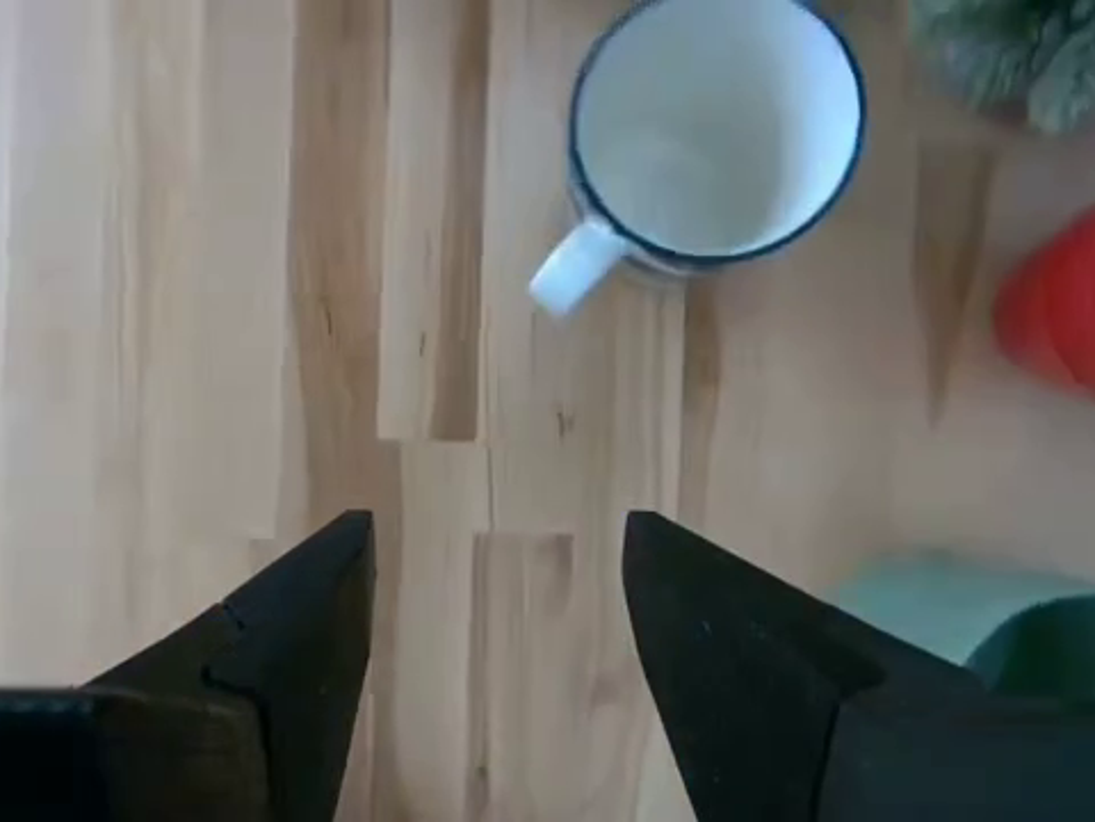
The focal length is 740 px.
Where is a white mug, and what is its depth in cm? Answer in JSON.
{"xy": [710, 126], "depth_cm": 22.3}
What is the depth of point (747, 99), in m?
0.223
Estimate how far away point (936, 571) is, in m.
0.285
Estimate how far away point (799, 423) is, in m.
0.315
